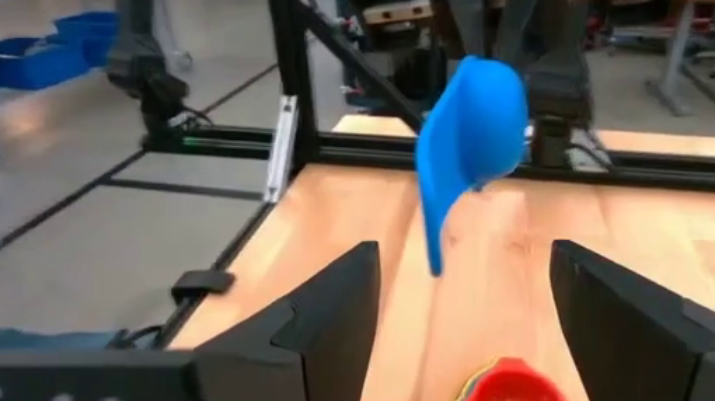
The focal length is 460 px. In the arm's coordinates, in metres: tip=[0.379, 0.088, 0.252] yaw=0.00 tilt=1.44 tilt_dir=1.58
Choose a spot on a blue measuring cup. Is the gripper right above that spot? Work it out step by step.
Blue measuring cup: pixel (468, 152)
Going straight down, the gripper lands: below the image
Offset right in the image ≈ 0.008 m
Offset up in the image ≈ 0.067 m
Image right, in the arm's axes = (cos(yaw), sin(yaw)) = (cos(0.00), sin(0.00)) = (1.000, 0.000)
Image up, in the arm's axes = (-sin(yaw), cos(yaw)) = (0.000, 1.000)
Move = offset right * image right + offset up * image up = 0.008 * (1.000, 0.000) + 0.067 * (0.000, 1.000) = (0.008, 0.067) m
Target = tip + move = (0.379, 0.088) + (0.008, 0.067) = (0.387, 0.155) m
Length of the move = sqrt(0.008^2 + 0.067^2) = 0.067 m
Lined up (within 0.02 m)? 0.067 >= 0.02, so no
